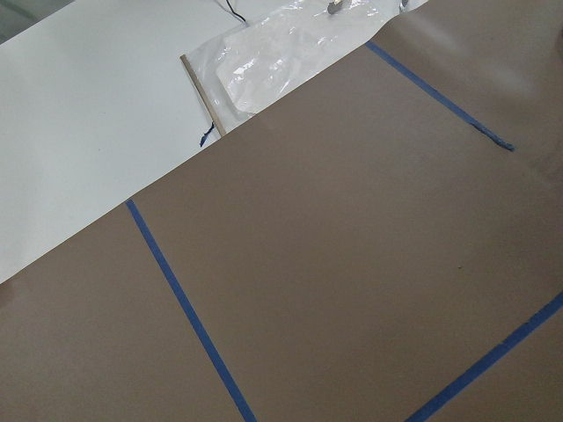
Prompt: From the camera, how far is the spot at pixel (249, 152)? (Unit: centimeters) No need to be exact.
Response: Roughly 55 centimeters.

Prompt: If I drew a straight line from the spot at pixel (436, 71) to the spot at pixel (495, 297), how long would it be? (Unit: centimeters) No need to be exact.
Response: Roughly 31 centimeters.

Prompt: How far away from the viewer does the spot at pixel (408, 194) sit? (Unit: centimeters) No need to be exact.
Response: Roughly 47 centimeters.

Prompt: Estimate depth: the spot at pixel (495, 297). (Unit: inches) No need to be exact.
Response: Roughly 16 inches.

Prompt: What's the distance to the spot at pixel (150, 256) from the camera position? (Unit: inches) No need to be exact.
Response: Roughly 20 inches.

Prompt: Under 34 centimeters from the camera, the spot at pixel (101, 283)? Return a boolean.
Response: False

